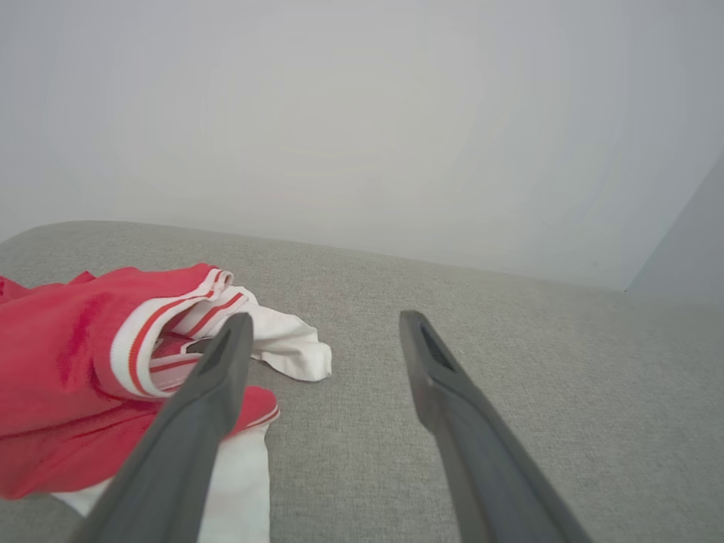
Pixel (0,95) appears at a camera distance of 18.5 in.
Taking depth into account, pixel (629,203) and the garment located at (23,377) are 32.5 in apart.
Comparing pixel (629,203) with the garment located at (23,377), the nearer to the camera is the garment located at (23,377).
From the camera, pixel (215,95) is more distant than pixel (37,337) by 14.7 in.
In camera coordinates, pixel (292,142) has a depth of 22.0 in.
